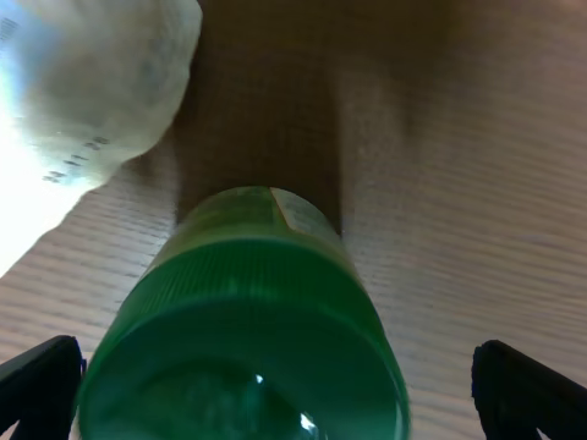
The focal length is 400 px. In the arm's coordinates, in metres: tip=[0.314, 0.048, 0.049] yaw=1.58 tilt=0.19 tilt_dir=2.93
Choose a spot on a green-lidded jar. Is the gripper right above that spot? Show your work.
Green-lidded jar: pixel (245, 355)
Going straight down, the gripper lands at: (274, 361)
Offset right in the picture ≈ -0.007 m
Offset up in the picture ≈ 0.016 m
Picture right, in the arm's axes = (cos(yaw), sin(yaw)) = (cos(1.58), sin(1.58)) = (-0.009, 1.000)
Picture up, in the arm's axes = (-sin(yaw), cos(yaw)) = (-1.000, -0.009)
Move = offset right × picture right + offset up × picture up = -0.007 × (-0.009, 1.000) + 0.016 × (-1.000, -0.009) = (-0.016, -0.007) m
Goal = tip + move = (0.314, 0.048) + (-0.016, -0.007) = (0.298, 0.041) m
Length of the move = √((-0.016)² + (-0.007)²) = 0.017 m
Lined up (within 0.02 m)? 0.017 < 0.02, so yes
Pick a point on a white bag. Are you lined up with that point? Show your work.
White bag: pixel (36, 84)
Going straight down, the gripper lands at: (274, 361)
Offset right in the picture ≈ -0.058 m
Offset up in the picture ≈ 0.064 m
Picture right, in the arm's axes = (cos(yaw), sin(yaw)) = (cos(1.58), sin(1.58)) = (-0.009, 1.000)
Picture up, in the arm's axes = (-sin(yaw), cos(yaw)) = (-1.000, -0.009)
Move = offset right × picture right + offset up × picture up = -0.058 × (-0.009, 1.000) + 0.064 × (-1.000, -0.009) = (-0.063, -0.059) m
Goal = tip + move = (0.314, 0.048) + (-0.063, -0.059) = (0.251, -0.011) m
Length of the move = √((-0.063)² + (-0.059)²) = 0.086 m
Lined up (within 0.02 m)? 0.086 ≥ 0.02, so no
